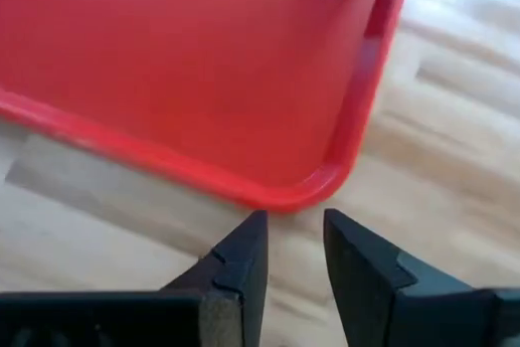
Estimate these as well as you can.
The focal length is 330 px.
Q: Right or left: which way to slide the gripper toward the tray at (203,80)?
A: left
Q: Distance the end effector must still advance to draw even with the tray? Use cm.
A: 20.0
